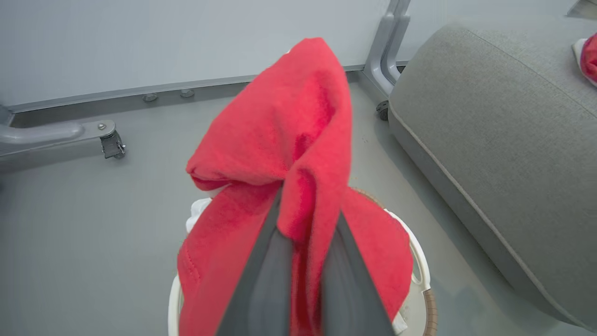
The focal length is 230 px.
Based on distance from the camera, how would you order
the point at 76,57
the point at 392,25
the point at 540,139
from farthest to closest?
the point at 392,25, the point at 76,57, the point at 540,139

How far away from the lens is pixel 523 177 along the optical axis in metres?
0.33

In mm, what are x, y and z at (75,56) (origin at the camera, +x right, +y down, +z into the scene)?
(-450, -208, 431)

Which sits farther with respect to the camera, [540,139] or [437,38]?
[437,38]

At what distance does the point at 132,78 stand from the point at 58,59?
0.428ft

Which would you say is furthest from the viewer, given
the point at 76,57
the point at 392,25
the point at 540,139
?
the point at 392,25

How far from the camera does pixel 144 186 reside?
0.47 meters

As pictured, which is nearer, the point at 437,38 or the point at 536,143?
the point at 536,143

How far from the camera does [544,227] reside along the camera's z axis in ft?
1.03

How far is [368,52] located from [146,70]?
609 mm

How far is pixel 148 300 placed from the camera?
0.36m

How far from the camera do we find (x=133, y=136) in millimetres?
540

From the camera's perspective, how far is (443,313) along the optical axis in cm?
39.6

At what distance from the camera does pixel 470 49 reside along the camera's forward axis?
1.242ft

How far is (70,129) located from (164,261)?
0.33m

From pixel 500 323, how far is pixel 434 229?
19.3 cm

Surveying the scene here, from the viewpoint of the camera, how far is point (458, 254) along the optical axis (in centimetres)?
46.6

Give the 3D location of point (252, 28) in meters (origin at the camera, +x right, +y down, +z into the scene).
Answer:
(-0.109, -0.306, 0.523)

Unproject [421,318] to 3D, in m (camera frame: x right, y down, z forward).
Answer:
(0.151, 0.197, 0.272)

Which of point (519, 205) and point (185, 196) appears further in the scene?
point (185, 196)

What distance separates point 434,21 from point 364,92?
30.3 centimetres

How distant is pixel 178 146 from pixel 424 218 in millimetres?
596

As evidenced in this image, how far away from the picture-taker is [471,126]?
0.38 m
